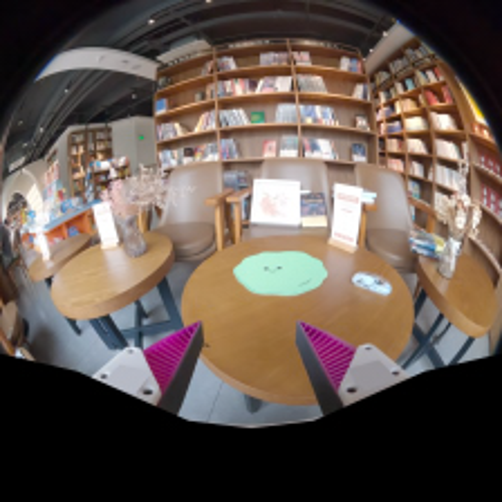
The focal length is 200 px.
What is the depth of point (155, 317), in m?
1.05
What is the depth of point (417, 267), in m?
0.53
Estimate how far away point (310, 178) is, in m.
1.17
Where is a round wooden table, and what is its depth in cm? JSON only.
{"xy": [225, 332], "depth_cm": 34.5}
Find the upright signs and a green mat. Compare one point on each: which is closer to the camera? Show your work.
Upright signs: pixel (279, 202), depth ~ 117.4 cm
Green mat: pixel (281, 272), depth ~ 52.3 cm
Depths: 52.3 < 117.4
Answer: green mat
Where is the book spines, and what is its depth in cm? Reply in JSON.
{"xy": [265, 86], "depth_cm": 153.2}
